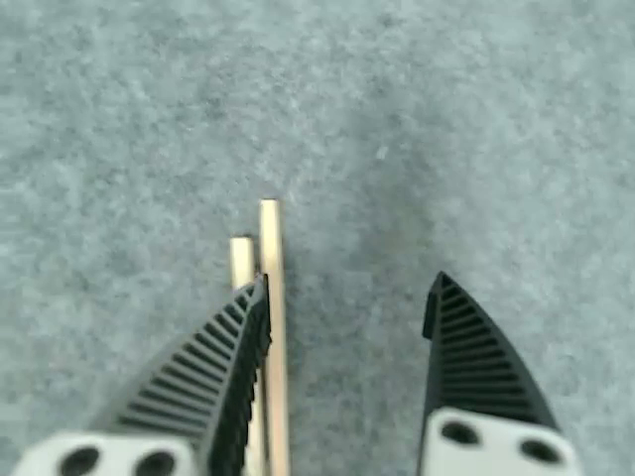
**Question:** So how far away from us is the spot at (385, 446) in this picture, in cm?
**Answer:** 16.3 centimeters

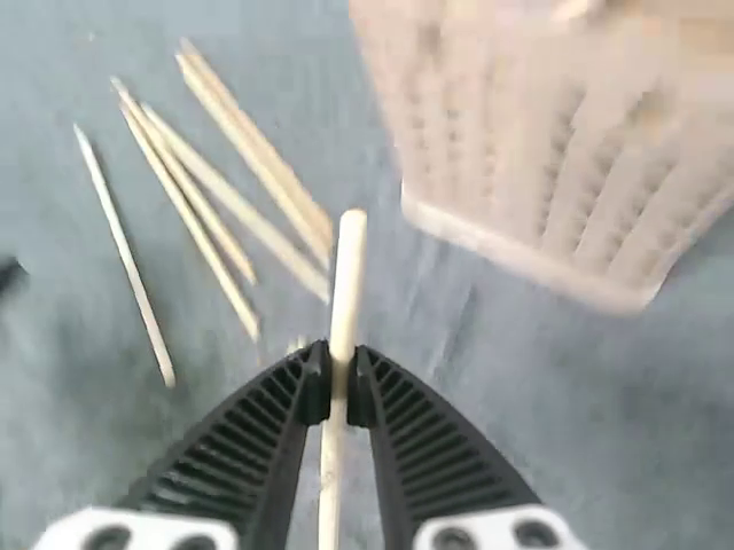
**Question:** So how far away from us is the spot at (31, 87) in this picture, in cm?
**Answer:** 42.3 centimeters

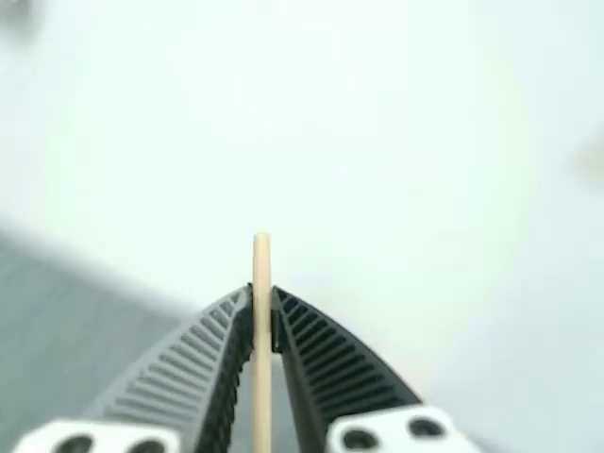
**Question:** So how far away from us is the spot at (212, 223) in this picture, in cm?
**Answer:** 46.0 centimeters

